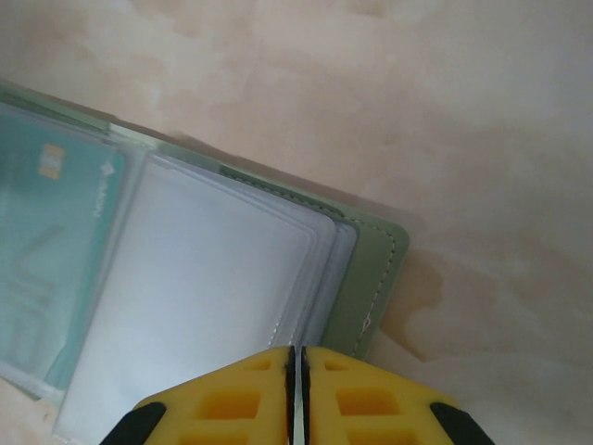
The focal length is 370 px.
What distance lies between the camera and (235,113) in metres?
0.110

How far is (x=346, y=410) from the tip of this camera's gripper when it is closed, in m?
0.024

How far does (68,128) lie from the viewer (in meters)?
0.122

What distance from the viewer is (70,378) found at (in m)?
0.123

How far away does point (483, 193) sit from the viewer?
9.4 cm

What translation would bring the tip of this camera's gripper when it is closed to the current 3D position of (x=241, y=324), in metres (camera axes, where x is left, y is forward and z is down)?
(0.017, 0.013, -0.007)

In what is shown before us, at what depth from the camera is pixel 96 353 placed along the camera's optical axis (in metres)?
0.119

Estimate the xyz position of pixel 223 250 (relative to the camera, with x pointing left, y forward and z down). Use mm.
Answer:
(21, 107, 7)

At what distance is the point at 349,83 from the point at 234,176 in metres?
0.043

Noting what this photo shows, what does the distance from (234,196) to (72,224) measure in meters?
0.059

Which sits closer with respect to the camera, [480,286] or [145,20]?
[480,286]

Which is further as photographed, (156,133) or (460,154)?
(156,133)

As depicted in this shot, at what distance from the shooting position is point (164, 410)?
0.062 m

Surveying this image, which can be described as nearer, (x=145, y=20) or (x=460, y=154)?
(x=460, y=154)

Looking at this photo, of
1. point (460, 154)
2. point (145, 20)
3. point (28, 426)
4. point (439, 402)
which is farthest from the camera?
point (28, 426)

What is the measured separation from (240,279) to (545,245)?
8.1 centimetres

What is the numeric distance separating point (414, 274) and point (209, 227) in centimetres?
6.0

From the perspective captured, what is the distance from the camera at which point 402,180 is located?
0.099m

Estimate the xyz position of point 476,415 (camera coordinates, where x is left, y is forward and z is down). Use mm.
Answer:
(-49, 97, 51)

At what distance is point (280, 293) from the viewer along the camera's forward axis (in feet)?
0.339

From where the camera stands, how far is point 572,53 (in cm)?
8.7

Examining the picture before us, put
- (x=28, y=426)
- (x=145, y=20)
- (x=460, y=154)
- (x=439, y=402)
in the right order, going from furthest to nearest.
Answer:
(x=28, y=426) > (x=145, y=20) > (x=460, y=154) > (x=439, y=402)

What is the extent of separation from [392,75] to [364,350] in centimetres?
7.7

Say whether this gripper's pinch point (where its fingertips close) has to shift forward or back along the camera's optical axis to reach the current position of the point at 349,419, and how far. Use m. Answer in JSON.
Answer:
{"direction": "back", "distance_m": 0.034}

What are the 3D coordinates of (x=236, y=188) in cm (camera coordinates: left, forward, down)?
(1.8, 10.7, -1.1)

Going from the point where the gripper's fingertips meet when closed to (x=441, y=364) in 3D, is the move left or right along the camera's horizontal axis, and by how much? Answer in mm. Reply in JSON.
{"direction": "right", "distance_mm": 39}

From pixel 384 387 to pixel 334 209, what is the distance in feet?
0.164
